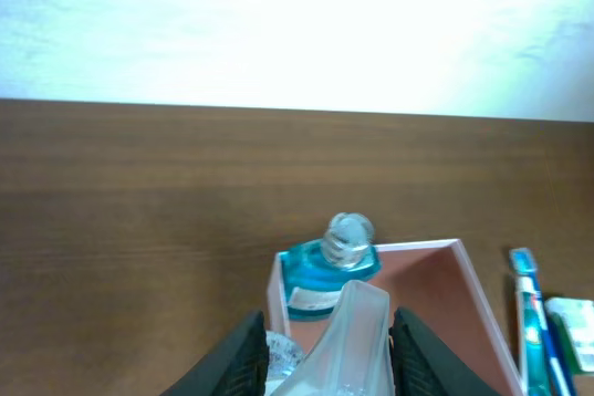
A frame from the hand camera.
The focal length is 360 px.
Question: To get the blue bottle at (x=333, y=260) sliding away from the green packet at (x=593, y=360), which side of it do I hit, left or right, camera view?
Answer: right

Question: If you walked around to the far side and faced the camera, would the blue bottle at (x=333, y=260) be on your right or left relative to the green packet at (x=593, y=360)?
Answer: right

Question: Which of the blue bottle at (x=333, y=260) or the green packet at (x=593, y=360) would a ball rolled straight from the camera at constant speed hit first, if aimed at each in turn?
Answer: the blue bottle

